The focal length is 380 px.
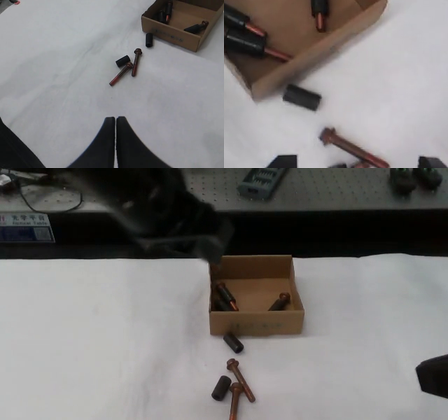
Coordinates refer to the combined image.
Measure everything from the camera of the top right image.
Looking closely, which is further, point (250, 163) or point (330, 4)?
point (330, 4)

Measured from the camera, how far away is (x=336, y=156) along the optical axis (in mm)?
353

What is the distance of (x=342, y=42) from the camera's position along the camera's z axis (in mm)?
364

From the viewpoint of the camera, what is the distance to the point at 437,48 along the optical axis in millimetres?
392

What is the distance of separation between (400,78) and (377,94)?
3.1cm

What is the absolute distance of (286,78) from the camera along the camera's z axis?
34.4 cm

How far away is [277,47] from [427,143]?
173 mm

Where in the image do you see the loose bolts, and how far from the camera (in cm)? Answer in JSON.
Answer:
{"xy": [353, 149], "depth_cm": 34.6}

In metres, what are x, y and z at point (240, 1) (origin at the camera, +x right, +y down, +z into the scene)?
(-0.091, -0.079, 0.368)

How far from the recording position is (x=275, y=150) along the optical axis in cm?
34.6

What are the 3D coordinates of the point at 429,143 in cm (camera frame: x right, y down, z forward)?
(9.3, 5.9, 36.9)

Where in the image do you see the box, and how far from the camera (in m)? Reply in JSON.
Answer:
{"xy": [320, 42], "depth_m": 0.319}

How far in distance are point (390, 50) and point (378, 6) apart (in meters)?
0.063

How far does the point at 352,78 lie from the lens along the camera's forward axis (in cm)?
37.2

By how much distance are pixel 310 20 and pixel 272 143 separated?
0.124 metres

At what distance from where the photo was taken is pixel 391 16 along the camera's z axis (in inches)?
15.43

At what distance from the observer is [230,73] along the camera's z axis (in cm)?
35.5

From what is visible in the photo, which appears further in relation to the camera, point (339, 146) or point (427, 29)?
point (427, 29)
